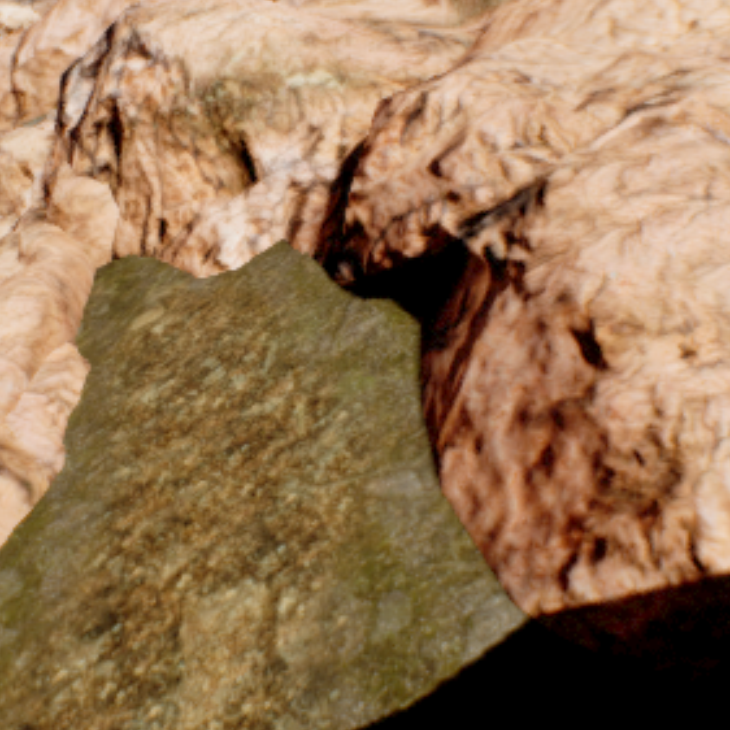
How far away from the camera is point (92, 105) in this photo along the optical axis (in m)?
26.6

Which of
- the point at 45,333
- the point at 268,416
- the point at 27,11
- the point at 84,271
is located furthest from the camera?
the point at 27,11

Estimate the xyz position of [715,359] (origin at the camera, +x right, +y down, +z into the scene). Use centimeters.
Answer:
(445, -14, 1179)

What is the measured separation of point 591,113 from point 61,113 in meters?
20.6

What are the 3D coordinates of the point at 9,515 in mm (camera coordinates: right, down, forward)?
(-7622, 3217, 17159)

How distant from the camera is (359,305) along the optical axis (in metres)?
19.0

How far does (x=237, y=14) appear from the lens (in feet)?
83.4

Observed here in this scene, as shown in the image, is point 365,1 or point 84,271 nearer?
point 84,271

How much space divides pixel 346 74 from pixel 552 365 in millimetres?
14705

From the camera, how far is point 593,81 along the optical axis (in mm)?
18301

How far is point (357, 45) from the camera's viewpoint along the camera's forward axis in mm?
26178

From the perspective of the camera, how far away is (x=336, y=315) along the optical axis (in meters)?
19.0

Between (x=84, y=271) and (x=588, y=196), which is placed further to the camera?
(x=84, y=271)

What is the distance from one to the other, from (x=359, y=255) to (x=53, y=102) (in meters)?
40.8

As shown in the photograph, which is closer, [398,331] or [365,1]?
[398,331]

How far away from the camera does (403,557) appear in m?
13.4

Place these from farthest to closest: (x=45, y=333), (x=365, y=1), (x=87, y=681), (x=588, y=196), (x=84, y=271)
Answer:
(x=365, y=1), (x=84, y=271), (x=45, y=333), (x=588, y=196), (x=87, y=681)

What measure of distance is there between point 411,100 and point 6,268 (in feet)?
48.9

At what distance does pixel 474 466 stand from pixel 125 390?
31.9 ft

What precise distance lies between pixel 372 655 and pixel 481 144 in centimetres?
960

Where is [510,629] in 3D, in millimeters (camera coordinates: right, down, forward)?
(1807, 3435, 11865)

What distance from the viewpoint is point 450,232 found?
53.6 ft

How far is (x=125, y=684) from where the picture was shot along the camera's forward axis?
1304 cm
